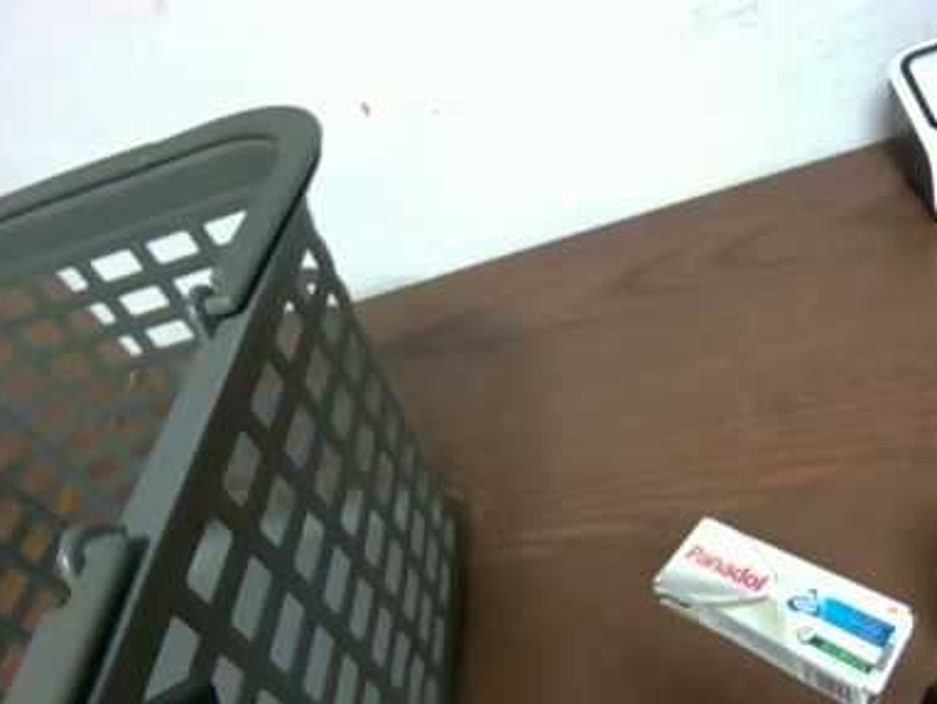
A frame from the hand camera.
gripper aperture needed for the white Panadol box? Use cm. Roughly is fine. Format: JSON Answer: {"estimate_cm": 5}
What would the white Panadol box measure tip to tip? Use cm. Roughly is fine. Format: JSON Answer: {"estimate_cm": 12}
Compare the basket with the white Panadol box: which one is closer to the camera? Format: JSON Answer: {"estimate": "white Panadol box"}
